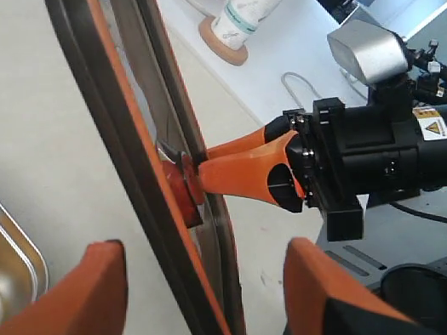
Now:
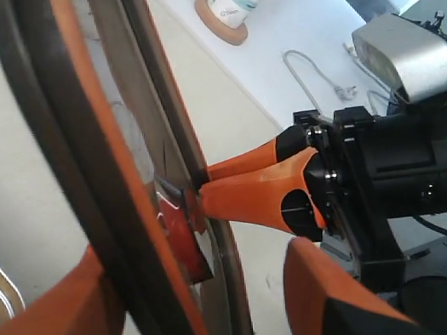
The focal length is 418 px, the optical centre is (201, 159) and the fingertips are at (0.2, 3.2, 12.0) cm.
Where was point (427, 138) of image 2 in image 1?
[388, 121]
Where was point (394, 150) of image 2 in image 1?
[361, 129]
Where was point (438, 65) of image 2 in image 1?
[388, 53]
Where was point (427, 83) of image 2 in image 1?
[380, 68]
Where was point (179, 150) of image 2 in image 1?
[180, 126]
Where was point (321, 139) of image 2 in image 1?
[303, 126]
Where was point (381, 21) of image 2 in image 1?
[350, 25]
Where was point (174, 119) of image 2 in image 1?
[175, 96]
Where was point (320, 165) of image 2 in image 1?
[300, 144]
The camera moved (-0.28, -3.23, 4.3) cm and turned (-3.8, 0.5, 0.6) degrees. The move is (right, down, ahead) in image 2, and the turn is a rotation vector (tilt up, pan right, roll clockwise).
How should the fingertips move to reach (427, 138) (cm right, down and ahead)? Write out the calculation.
In image 1: (388, 121)
Lens distortion: small
Corrected for the turn = (388, 121) rotated by (3.8, -0.5, -0.6) degrees = (385, 91)
Parallax in y = 91 - 138 = -47 px
Pixels from centre = 91 - 159 = -68 px
Depth = (focal length * move down - pixels from centre * move ahead) / parallax = (418 * (-3.23) - (-68) * 4.3) / (-47) = (-1350.14 - (-292.4)) / (-47) = -1057.74 / (-47) = 22.5 cm
Right of the camera = (x - centre x) * depth / focal length = (427 - 201) * 22.5 / 418 = 12.2 cm
Down from the camera = (y - centre y) * depth / focal length = (138 - 159) * 22.5 / 418 = -1.1 cm
Offset = (right, down, depth) - fingertips = (12.2, -1.1, 22.5) - (0.2, 3.2, 12.0) = (12.0, -4.3, 10.5) cm
Would closing now pinch that exact spot? no
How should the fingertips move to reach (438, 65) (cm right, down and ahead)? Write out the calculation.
In image 1: (388, 53)
Lens distortion: small
Corrected for the turn = (388, 53) rotated by (3.8, -0.5, -0.6) degrees = (386, 21)
Parallax in x = 386 - 438 = -52 px
Pixels from centre = 386 - 201 = 185 px
Depth = (focal length * move right - pixels from centre * move ahead) / parallax = (418 * (-0.28) - 185 * 4.3) / (-52) = (-117.04 - 795.5) / (-52) = -912.54 / (-52) = 17.5 cm
Right of the camera = (x - centre x) * depth / focal length = (438 - 201) * 17.5 / 418 = 9.9 cm
Down from the camera = (y - centre y) * depth / focal length = (65 - 159) * 17.5 / 418 = -3.9 cm
Offset = (right, down, depth) - fingertips = (9.9, -3.9, 17.5) - (0.2, 3.2, 12.0) = (9.7, -7.1, 5.5) cm
Would closing now pinch that exact spot? no
